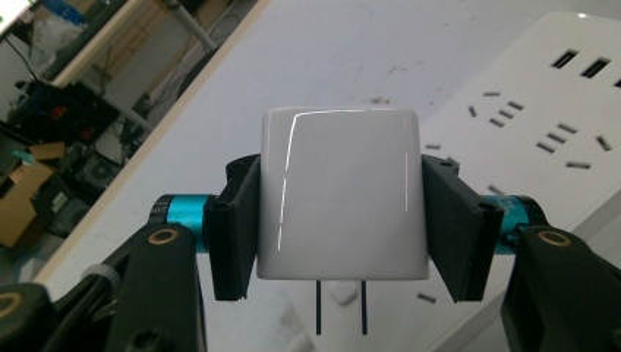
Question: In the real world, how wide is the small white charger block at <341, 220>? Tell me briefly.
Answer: Probably around 41 mm.

